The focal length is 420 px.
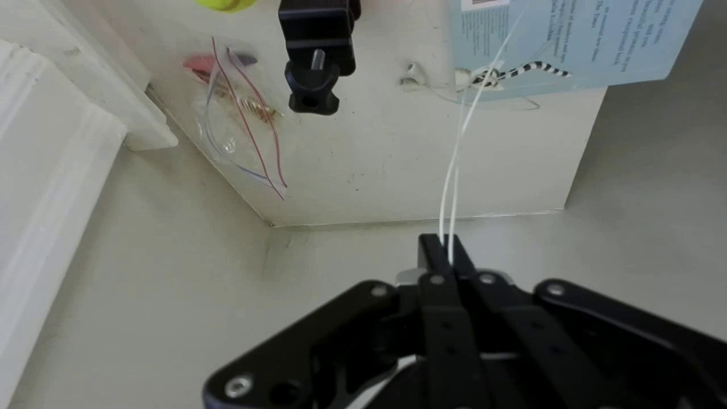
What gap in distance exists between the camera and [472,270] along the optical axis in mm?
137

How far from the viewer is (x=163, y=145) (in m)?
0.405

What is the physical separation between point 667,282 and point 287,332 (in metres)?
0.596

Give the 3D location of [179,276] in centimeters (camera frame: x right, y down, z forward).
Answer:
(-21.1, 7.9, 47.2)

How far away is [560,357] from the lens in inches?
3.44

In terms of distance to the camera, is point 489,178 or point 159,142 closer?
point 159,142

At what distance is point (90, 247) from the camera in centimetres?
35.9

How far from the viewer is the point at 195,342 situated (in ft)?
1.591

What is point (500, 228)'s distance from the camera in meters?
0.616

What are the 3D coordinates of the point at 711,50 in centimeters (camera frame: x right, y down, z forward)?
(57.2, -26.0, 69.1)

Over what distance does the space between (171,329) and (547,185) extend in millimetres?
495

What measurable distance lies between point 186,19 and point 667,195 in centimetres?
63.9

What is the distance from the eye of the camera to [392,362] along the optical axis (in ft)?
0.408

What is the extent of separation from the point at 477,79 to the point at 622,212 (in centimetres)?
34.6

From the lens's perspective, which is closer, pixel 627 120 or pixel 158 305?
pixel 158 305

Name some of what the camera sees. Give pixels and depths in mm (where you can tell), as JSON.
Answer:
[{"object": "bench", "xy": [364, 170], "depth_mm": 552}, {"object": "blue book", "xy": [580, 40], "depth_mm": 350}, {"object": "white curtain cord", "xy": [460, 134]}]

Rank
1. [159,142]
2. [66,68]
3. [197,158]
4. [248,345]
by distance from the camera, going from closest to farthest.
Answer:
[66,68]
[159,142]
[197,158]
[248,345]

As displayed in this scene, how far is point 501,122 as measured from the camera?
466mm
